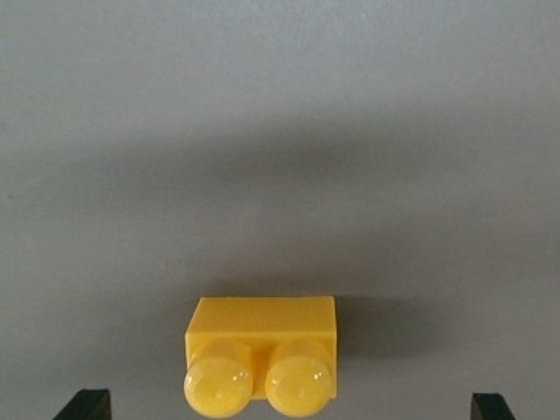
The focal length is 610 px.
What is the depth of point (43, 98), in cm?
26.0
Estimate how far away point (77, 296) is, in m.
0.281
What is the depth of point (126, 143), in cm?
26.6
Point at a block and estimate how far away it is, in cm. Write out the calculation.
Pixel: (252, 346)
Endpoints: (185, 358), (335, 355)
Span in the image = sqrt((335 - 185)^2 + (358 - 355)^2) = 150 px
Actual span ≈ 6.2 cm
Distance from the camera = focal length * actual span / span in the image = 610 * 6.2 / 150 = 25.2 cm
